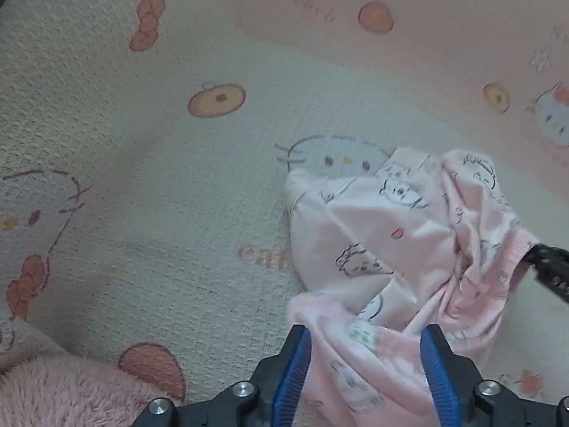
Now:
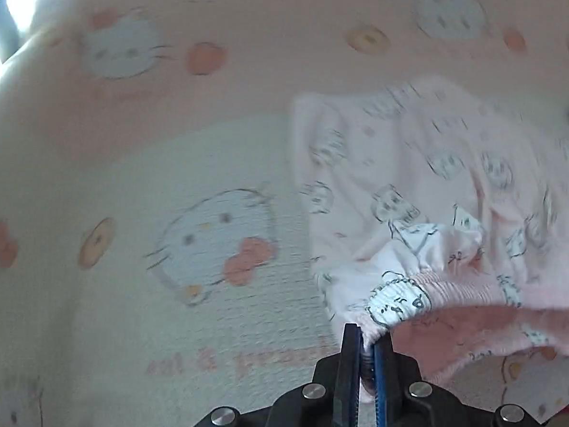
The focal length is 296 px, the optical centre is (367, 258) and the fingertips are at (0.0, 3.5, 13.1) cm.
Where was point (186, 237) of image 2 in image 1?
[326, 158]
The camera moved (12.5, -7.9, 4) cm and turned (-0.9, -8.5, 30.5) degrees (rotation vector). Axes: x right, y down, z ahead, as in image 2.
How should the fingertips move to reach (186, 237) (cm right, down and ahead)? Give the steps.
Match in image 1: (326, 158)
Lens distortion: too large to triangulate
Depth ≈ 28.1 cm
Right of the camera ≈ -19.9 cm
Down from the camera ≈ -2.4 cm
From the fingertips = (right, down, depth) - fingertips = (-19.9, -2.4, 28.1) - (0.0, 3.5, 13.1) = (-19.9, -5.9, 15.0) cm
Is that point where the fingertips would close? no
